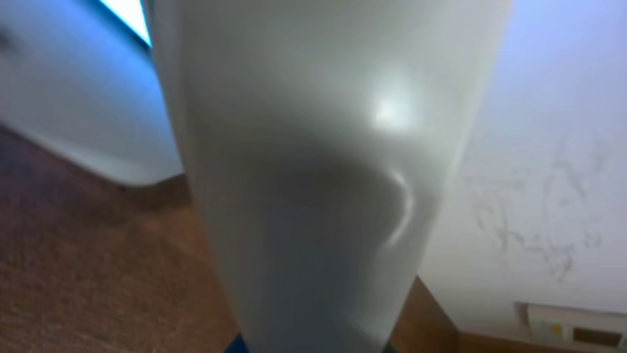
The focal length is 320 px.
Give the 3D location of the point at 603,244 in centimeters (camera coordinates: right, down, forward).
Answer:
(28.5, 6.7, 30.6)

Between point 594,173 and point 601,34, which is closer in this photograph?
point 601,34

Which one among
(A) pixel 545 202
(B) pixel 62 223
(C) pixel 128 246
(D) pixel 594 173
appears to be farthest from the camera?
(A) pixel 545 202

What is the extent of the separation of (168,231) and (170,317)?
46 millimetres

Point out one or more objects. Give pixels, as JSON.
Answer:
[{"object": "white tube", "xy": [323, 176]}]

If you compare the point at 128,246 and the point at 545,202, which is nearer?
the point at 128,246

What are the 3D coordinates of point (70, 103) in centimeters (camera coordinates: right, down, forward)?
(-10.2, -3.1, 13.4)

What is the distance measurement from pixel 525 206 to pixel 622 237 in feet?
0.294

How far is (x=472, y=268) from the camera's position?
431mm

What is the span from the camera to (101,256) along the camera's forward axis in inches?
5.82

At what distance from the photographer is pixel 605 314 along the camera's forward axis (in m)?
0.413

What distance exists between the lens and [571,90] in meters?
0.198

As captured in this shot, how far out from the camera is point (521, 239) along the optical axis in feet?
1.124

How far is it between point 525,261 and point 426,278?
0.164 meters

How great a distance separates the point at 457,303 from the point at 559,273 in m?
0.216

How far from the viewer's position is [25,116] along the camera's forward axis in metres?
0.126

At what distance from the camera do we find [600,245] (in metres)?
0.310

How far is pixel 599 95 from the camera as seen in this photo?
0.642 feet
